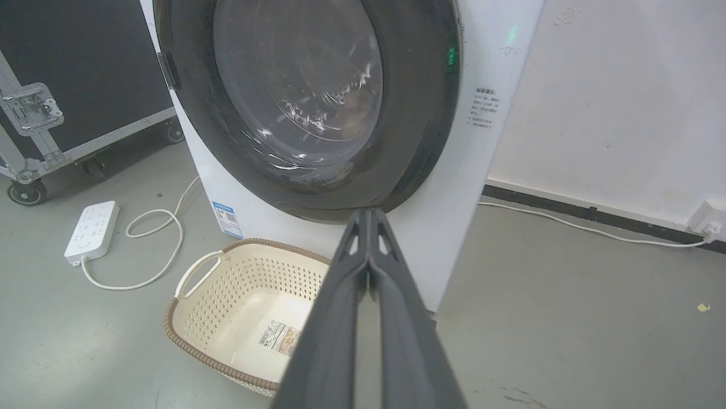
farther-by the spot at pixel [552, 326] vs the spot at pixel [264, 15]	189 mm
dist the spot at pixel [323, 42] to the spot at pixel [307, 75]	64 mm
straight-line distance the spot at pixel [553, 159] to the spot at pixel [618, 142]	157 mm
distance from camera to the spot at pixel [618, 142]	728 mm
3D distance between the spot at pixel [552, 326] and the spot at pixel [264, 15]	826 mm
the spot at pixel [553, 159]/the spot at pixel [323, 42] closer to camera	the spot at pixel [323, 42]
